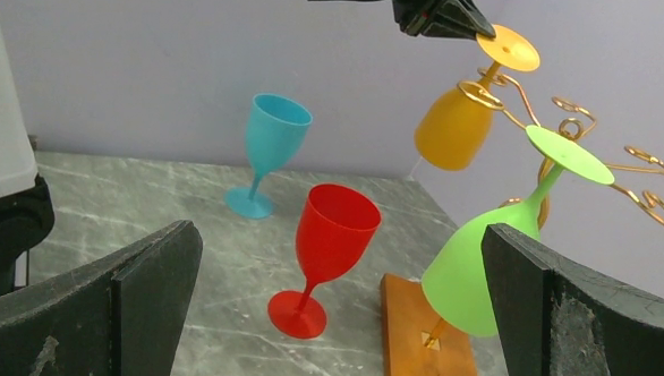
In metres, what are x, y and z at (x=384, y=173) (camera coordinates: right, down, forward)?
(0.113, -0.031, 1.045)

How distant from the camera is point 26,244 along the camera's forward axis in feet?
1.359

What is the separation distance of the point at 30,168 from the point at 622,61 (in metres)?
0.768

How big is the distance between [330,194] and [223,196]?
0.252 meters

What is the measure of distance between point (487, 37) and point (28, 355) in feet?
1.693

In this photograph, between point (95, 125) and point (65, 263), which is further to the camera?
point (95, 125)

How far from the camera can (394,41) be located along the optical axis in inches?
33.22

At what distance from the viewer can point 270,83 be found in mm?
790

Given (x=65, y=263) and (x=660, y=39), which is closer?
(x=65, y=263)

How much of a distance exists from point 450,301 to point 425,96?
0.609 meters

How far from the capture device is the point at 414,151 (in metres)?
1.043

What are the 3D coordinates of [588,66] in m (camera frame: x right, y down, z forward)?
(0.413, -0.196, 0.759)

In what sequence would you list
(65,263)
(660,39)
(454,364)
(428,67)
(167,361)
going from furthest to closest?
(428,67) → (660,39) → (454,364) → (65,263) → (167,361)

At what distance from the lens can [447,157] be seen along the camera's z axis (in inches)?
22.61

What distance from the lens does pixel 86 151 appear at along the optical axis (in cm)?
73.4

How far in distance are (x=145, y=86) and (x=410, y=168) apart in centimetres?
57.3

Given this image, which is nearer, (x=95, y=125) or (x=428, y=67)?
(x=95, y=125)

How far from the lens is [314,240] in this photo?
0.512m

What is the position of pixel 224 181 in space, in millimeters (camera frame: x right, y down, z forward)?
(-167, -10, 783)

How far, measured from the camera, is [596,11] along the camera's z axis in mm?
751

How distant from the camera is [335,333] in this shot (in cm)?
60.4

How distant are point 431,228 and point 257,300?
41.4 cm

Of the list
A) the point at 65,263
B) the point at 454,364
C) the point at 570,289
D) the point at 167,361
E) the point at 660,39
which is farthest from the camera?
the point at 660,39
